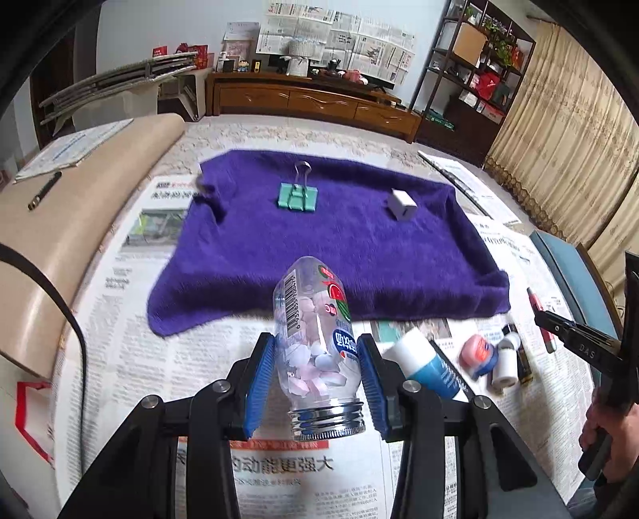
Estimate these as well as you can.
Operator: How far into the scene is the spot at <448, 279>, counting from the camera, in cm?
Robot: ~24.8 cm
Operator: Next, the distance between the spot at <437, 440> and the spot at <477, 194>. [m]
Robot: ~0.585 m
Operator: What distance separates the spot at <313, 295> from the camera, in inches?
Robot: ~4.0 in
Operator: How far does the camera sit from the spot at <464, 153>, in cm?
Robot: ~205.0 cm
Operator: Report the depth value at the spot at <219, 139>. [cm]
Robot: ~37.1 cm
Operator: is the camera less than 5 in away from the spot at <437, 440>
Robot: Yep
